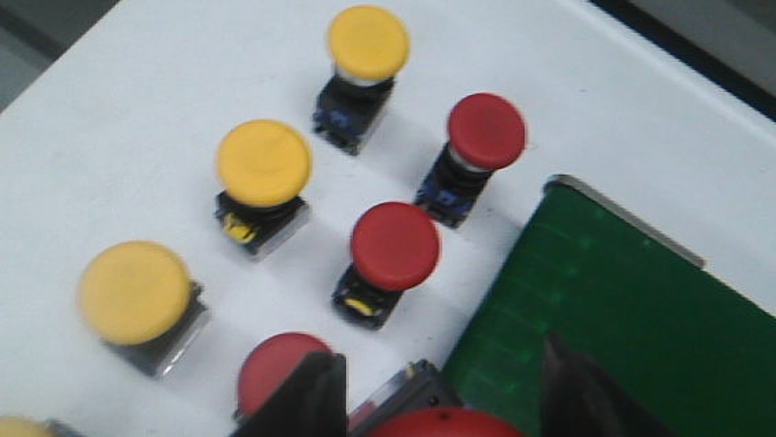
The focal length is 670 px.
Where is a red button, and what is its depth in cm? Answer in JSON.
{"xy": [394, 238], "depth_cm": 27.8}
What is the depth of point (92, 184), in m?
0.331
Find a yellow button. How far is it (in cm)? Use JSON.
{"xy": [135, 293], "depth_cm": 24.9}
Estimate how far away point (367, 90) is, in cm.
31.9
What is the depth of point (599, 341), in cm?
29.1
